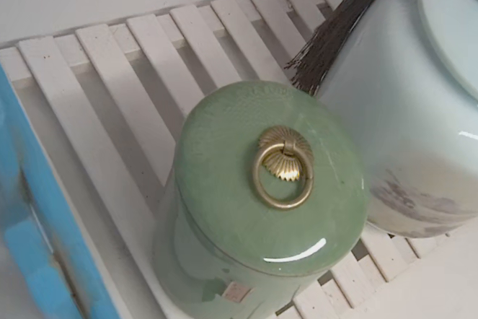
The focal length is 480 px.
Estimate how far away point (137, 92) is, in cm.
29.3
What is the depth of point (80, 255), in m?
0.090
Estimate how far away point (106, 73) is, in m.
0.293
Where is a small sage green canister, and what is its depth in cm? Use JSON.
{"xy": [254, 232], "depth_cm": 18.8}
